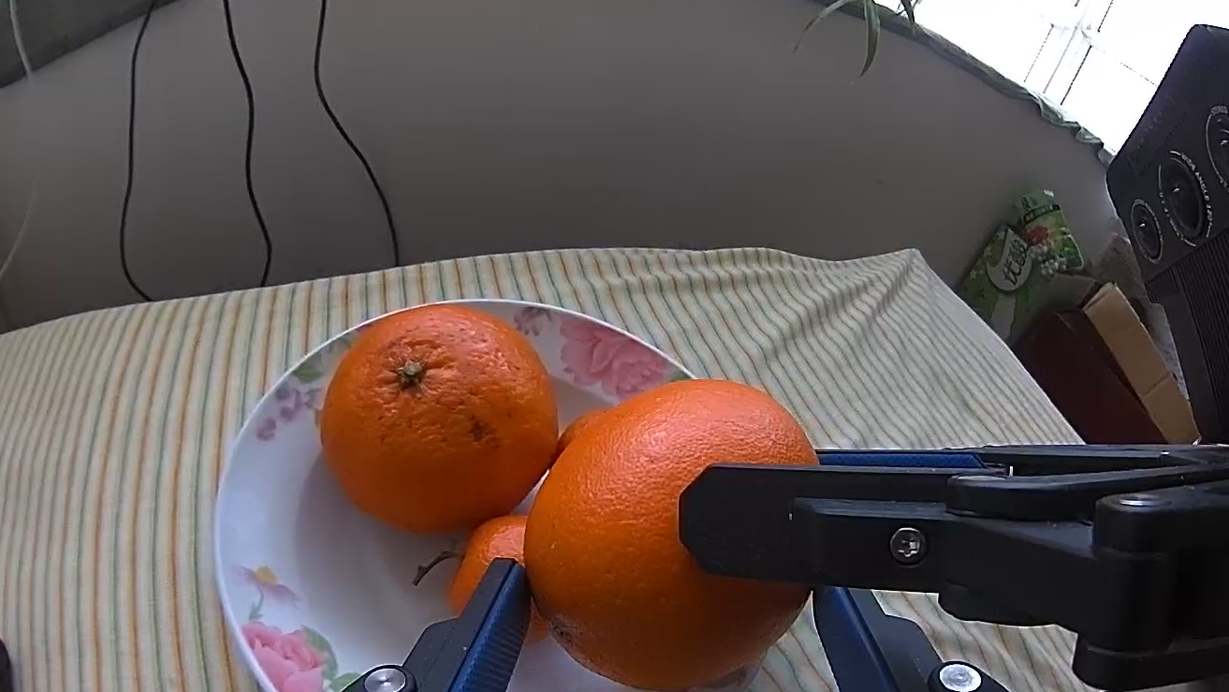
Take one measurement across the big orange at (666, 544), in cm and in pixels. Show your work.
True size ~ 6.6 cm
Edges: (655, 689), (679, 382)
Size in the image = sqrt((679 - 655)**2 + (689 - 382)**2) = 308 px
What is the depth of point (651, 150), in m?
0.45
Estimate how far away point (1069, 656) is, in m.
0.21
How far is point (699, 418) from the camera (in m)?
0.12
